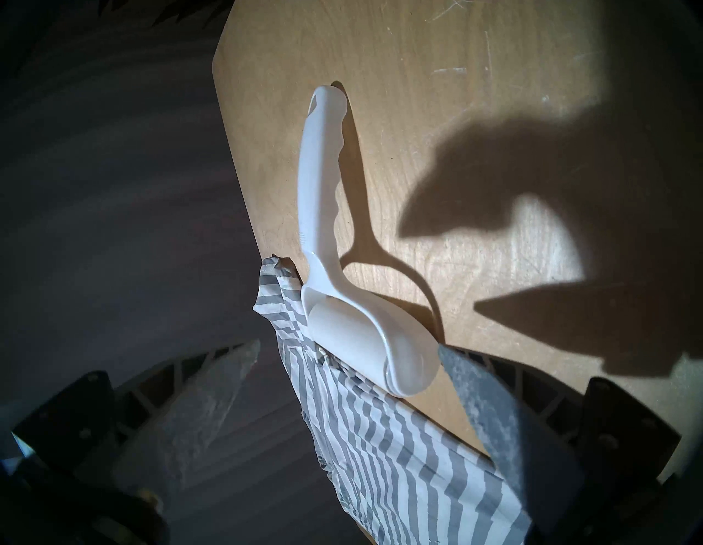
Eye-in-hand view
> Which one is farther, camera-wise: the roller at pixel (320, 198) or the point at (424, 46)? Tell me briefly.
The roller at pixel (320, 198) sits farther back.
> Compare the depth of the point at (193, 101) and the point at (242, 333). Which is farther? Tell me briefly.
The point at (242, 333) sits farther back.
> Estimate the real-world distance between the point at (193, 101) and the roller at pixel (320, 198). Tell me briefly.
I get 955 mm.
> Between the point at (319, 169) and the point at (424, 46), what's the distance? Tell me briefly.
81 mm
